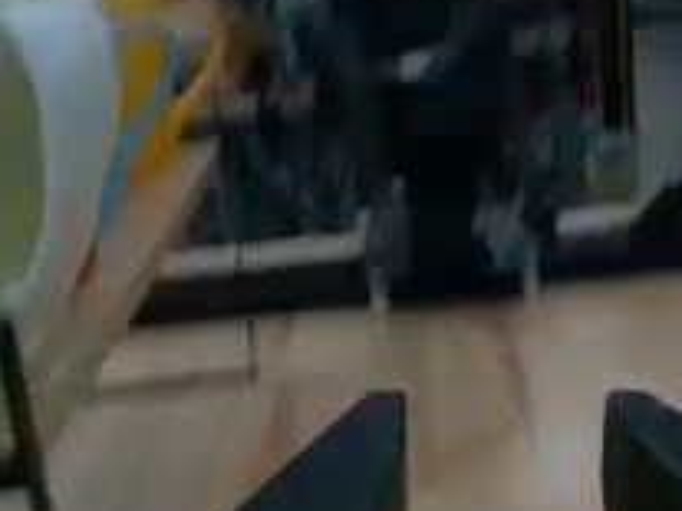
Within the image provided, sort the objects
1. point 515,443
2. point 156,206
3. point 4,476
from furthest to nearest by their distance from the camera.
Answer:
point 515,443 > point 156,206 > point 4,476

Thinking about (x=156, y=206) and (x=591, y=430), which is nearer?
(x=156, y=206)

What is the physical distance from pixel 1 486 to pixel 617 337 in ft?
1.528

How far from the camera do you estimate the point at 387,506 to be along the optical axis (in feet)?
0.275

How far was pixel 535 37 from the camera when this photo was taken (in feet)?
1.943

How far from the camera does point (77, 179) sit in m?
0.252

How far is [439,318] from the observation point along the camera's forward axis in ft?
2.400

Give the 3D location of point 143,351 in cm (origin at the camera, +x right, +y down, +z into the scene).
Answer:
(-13.3, 6.5, 73.9)

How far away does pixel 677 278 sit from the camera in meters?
0.744

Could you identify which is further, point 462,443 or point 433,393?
point 433,393

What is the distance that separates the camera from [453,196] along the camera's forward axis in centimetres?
75.0

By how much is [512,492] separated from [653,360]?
16.4 cm

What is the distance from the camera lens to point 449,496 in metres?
0.499

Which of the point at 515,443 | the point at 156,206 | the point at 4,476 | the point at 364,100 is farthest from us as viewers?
the point at 364,100

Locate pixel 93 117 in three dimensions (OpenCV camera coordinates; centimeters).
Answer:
(-5.6, -3.2, 24.9)

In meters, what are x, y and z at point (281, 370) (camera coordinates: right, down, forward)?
(-0.036, 0.072, 0.676)

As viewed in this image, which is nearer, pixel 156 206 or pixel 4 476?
pixel 4 476

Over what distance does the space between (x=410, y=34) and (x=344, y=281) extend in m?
0.246

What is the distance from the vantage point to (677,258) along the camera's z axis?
0.768m

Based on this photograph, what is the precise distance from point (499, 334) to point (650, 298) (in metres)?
0.116

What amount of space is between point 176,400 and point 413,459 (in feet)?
0.576

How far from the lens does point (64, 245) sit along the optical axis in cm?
26.2

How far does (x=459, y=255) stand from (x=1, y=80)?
526mm
